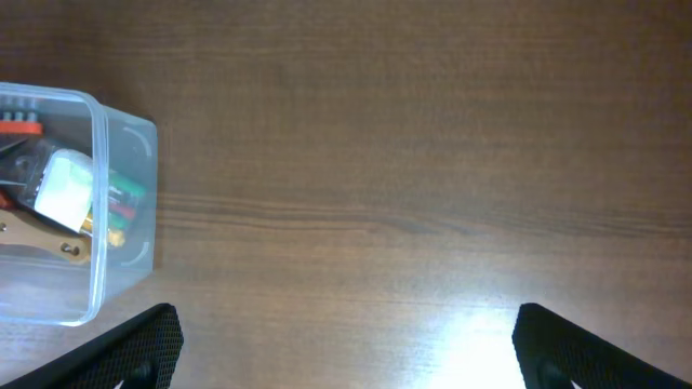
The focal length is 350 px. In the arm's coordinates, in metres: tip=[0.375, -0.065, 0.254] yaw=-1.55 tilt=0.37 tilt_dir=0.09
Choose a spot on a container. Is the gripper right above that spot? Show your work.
Container: at (56, 291)
Spot straight below the gripper: (351, 213)
Gap right in the image ~ -0.323 m
Gap up in the image ~ -0.088 m
Image right, in the arm's axes = (cos(yaw), sin(yaw)) = (cos(-1.55), sin(-1.55)) = (0.021, -1.000)
Image up, in the arm's axes = (-sin(yaw), cos(yaw)) = (1.000, 0.021)
Move = gap right * image right + gap up * image up = -0.323 * (0.021, -1.000) + (-0.088) * (1.000, 0.021) = (-0.095, 0.321) m
New position = tip + move = (0.375, -0.065) + (-0.095, 0.321) = (0.280, 0.256) m
Length of the move = sqrt((-0.095)**2 + 0.321**2) = 0.335 m
Lined up (within 0.02 m)? 0.335 >= 0.02, so no
